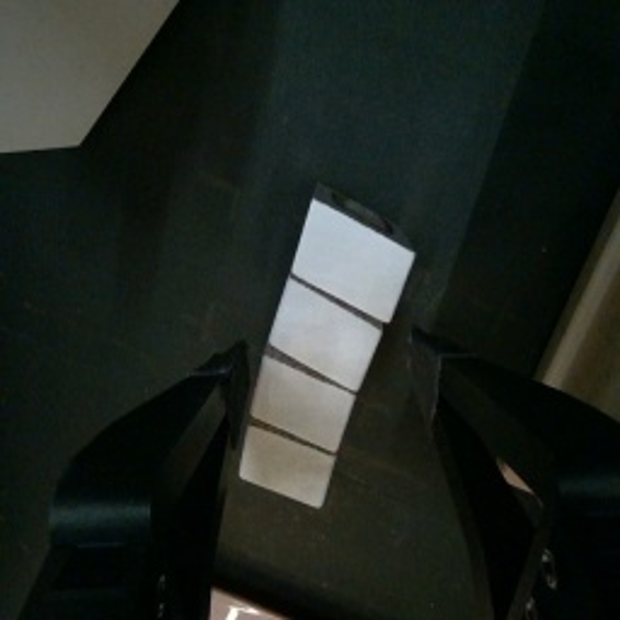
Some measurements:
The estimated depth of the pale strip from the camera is 143 mm.
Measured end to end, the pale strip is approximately 37 mm.
